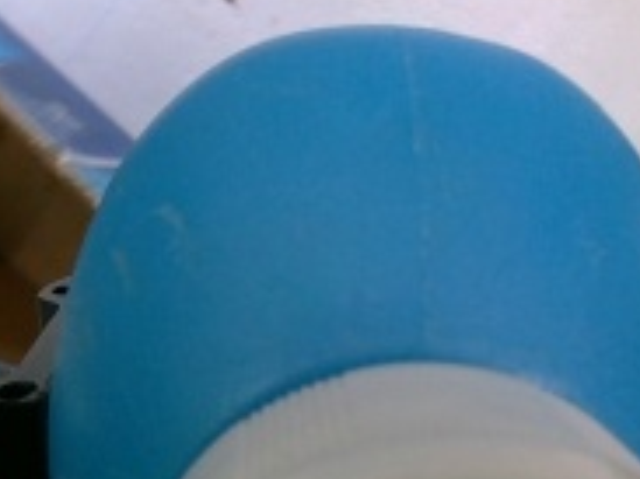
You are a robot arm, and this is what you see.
In this picture, how far from the camera is the bottle at [375, 288]? 8.2 centimeters
4.8 centimeters: is the point at [124, 330] farther than that from the camera? yes
Please estimate how far the point at [592, 382] lies from the point at [484, 229]. 2.1 centimeters
Quick one: the point at [463, 421] nearer the lens than the point at [33, 187]? yes
What's the front-to-back distance from the point at [351, 421] to the point at [389, 12], relative to the camera? 32.1 centimeters
Estimate depth: the point at [484, 229]. 8.7 centimeters
